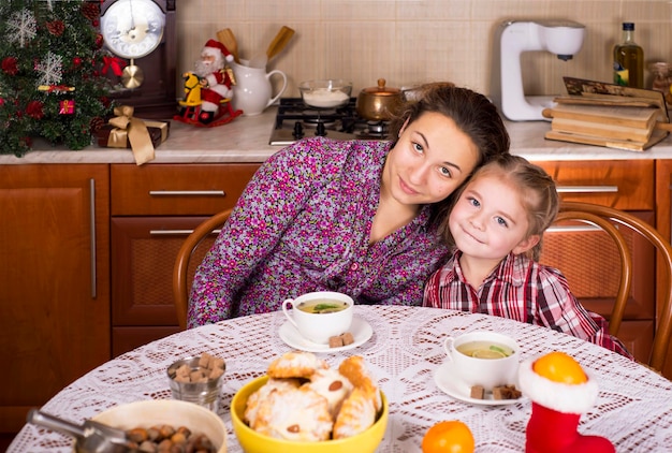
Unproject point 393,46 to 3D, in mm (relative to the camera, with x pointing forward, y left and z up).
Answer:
(3211, -200, 626)

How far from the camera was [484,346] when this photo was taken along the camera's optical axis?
1370mm

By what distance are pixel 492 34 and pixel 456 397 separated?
7.02ft

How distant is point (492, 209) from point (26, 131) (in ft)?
4.56

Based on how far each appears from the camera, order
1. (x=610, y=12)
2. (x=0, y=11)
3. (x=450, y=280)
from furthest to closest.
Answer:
(x=610, y=12)
(x=0, y=11)
(x=450, y=280)

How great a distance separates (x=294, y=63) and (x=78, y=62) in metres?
0.87

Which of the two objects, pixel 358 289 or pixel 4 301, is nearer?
pixel 358 289

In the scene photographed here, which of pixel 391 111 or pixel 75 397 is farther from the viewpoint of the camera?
pixel 391 111

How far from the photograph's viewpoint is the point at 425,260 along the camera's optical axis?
2006mm

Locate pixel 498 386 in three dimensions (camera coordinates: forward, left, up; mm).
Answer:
(1312, -232, -229)

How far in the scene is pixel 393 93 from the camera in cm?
283

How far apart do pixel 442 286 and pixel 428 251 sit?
88mm

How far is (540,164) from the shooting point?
2.65 meters

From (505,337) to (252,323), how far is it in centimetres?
46

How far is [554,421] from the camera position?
111 centimetres

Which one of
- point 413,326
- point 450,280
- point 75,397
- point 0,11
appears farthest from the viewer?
point 0,11

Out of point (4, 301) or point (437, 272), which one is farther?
point (4, 301)

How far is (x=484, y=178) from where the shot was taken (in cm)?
185

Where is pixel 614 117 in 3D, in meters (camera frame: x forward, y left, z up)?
(2.63, -0.80, 0.31)

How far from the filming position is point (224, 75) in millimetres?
2943

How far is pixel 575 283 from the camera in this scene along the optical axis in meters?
2.76

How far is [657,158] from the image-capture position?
2639 millimetres

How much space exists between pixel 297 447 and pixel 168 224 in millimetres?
1723
